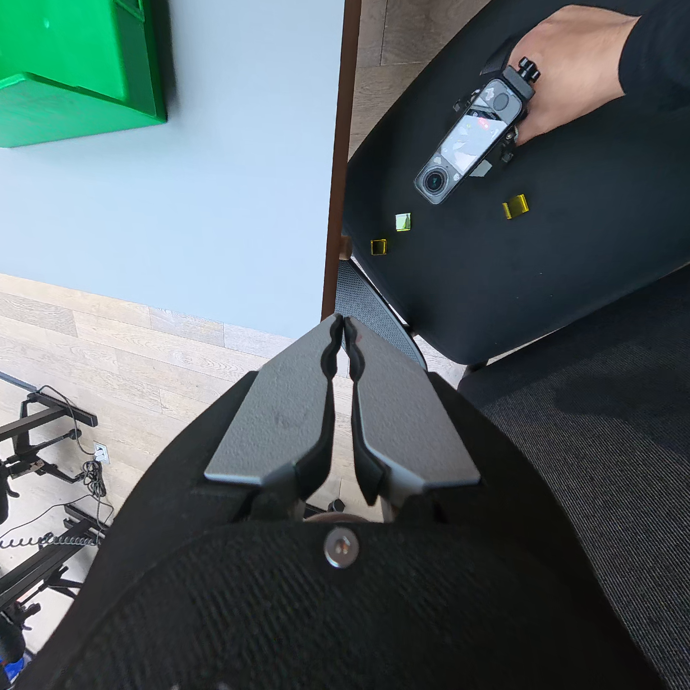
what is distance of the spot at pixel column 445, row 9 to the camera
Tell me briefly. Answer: 750 millimetres from the camera.
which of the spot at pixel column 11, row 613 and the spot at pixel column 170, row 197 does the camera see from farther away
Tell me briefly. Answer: Looks like the spot at pixel column 11, row 613.
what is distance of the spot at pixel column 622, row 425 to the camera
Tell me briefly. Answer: 277 millimetres or so.
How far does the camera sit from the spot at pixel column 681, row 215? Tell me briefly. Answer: 399 millimetres, roughly.
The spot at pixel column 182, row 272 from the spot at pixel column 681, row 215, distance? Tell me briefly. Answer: Just about 650 millimetres.
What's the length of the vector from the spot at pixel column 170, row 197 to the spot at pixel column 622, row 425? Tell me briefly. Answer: Best guess: 492 millimetres.
